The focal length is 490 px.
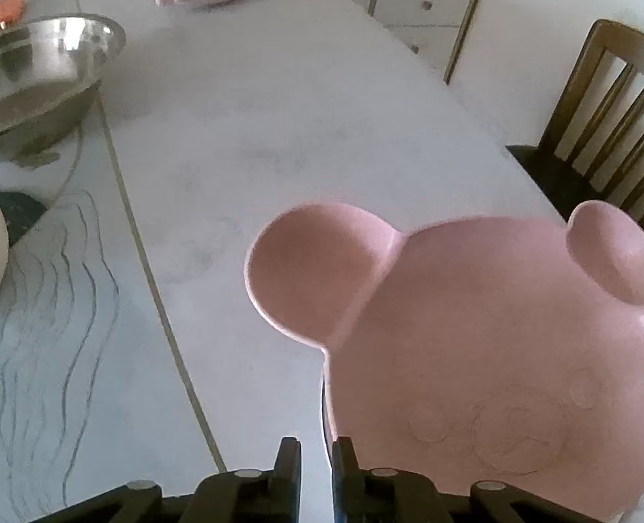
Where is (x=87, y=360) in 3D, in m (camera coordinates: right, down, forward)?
(-0.124, 0.049, 0.235)

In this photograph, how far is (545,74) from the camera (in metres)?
1.036

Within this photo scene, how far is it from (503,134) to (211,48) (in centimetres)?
99.5

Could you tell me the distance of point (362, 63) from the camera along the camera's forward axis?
0.451 m

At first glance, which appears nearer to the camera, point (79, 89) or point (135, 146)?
point (79, 89)

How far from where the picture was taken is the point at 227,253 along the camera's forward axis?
28.9 centimetres

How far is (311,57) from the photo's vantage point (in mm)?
445

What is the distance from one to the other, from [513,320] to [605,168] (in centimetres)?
86.2

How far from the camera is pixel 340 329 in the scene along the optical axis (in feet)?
0.696

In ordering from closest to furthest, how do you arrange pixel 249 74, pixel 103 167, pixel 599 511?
pixel 599 511, pixel 103 167, pixel 249 74

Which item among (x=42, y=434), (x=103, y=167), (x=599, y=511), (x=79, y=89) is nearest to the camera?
(x=599, y=511)

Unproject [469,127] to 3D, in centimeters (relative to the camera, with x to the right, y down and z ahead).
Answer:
(12.8, -12.0, 40.7)

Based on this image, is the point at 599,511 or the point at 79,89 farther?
the point at 79,89

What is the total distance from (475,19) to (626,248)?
3.741 ft

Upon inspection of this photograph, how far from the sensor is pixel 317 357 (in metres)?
0.255

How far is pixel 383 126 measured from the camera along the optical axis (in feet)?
1.271

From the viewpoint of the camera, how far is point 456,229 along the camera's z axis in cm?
23.9

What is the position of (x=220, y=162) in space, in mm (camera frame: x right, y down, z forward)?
(-71, -71, 338)

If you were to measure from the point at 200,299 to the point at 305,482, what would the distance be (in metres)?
0.115

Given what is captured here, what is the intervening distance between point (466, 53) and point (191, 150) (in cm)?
115.0

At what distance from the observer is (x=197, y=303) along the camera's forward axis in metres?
0.266

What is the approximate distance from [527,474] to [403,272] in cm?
11.5

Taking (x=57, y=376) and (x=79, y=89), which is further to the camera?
(x=79, y=89)
